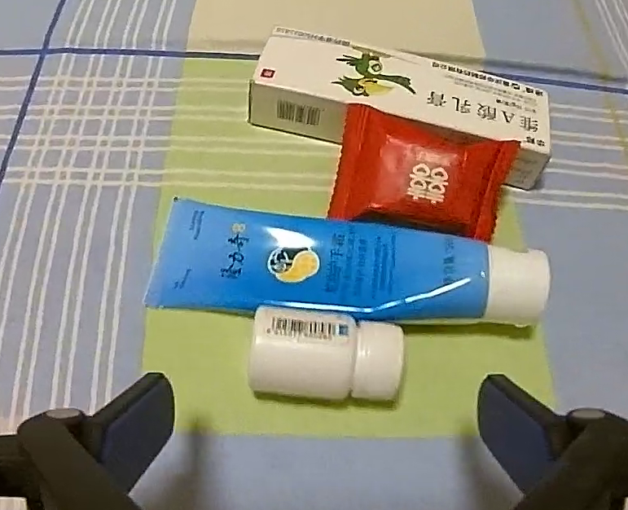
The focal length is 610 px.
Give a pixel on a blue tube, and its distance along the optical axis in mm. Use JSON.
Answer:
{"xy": [334, 274], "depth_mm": 212}

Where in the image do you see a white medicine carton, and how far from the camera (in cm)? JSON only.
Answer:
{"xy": [391, 101], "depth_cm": 23.5}

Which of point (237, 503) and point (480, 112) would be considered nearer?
point (237, 503)

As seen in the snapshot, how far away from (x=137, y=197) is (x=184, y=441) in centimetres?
9.7

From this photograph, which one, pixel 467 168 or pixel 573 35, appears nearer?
pixel 467 168

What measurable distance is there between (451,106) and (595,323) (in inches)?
4.14

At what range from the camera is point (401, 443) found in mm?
197

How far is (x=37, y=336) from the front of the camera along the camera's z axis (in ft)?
0.665

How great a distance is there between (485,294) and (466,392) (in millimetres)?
37

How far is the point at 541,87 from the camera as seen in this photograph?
0.280m

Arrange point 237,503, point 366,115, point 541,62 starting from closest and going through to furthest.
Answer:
point 237,503, point 366,115, point 541,62

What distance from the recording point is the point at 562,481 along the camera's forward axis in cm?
7.6

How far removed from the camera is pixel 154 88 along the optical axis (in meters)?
0.259

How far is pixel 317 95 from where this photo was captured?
233 mm

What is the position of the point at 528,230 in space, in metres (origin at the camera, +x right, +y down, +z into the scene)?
(0.089, -0.010, 0.242)

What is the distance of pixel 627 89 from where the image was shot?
0.944 ft

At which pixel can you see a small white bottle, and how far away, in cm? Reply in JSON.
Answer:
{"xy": [322, 362], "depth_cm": 18.3}

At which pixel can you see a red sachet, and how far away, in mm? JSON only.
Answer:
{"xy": [419, 183], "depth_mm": 220}

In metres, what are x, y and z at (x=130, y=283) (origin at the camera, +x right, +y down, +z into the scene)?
(-0.067, 0.010, 0.216)

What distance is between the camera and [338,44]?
0.248 metres

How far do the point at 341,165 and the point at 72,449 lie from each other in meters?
0.167
